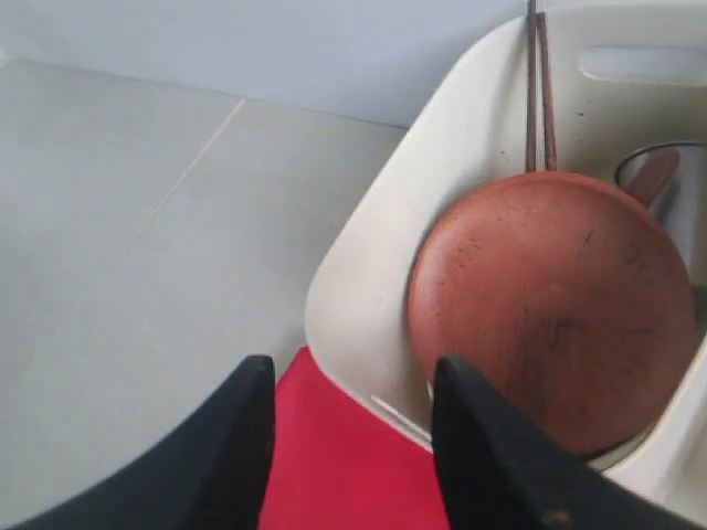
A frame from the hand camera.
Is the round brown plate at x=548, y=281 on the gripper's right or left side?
Right

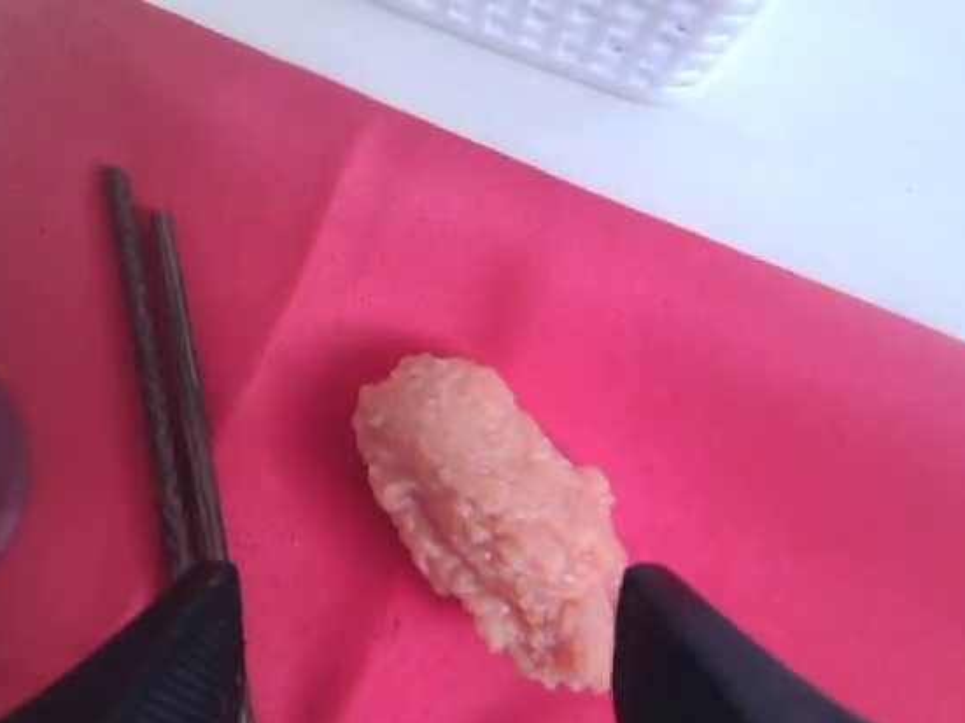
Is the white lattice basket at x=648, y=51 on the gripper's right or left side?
Right

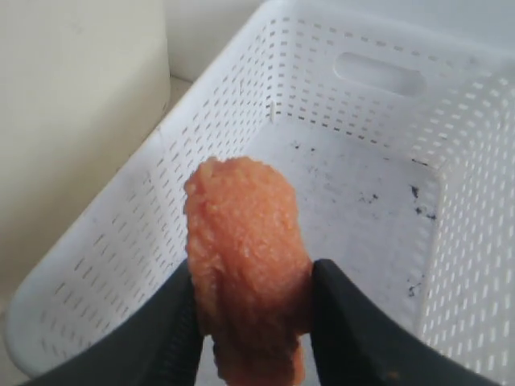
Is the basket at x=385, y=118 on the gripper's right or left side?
Right

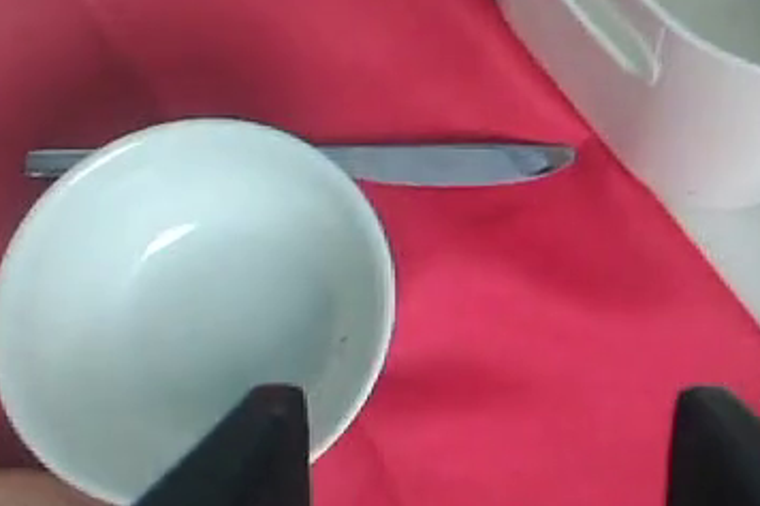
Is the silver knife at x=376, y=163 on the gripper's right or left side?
Left

